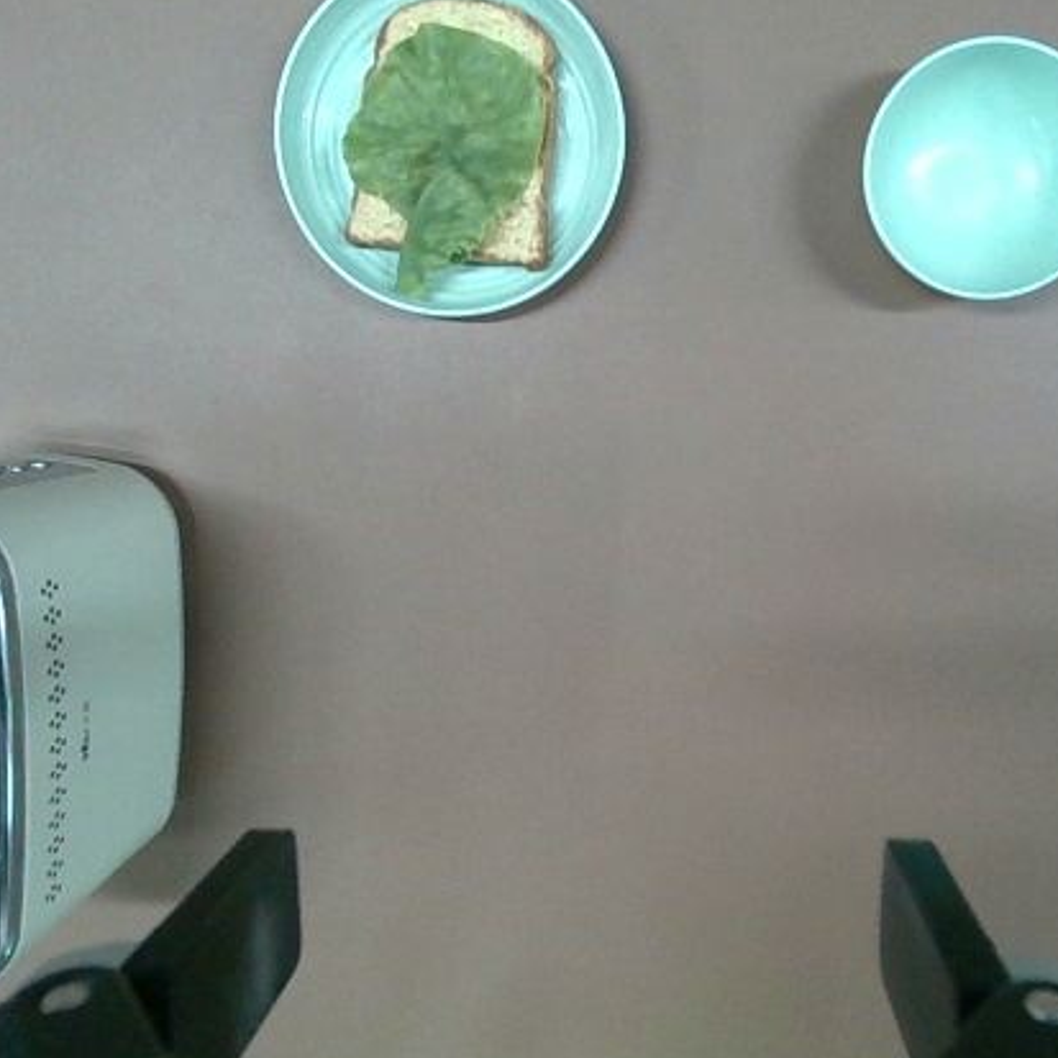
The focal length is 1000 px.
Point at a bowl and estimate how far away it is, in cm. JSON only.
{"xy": [990, 162], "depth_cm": 56.2}
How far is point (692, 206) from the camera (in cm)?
58.1
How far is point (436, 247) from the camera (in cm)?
55.3
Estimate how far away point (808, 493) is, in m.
0.60
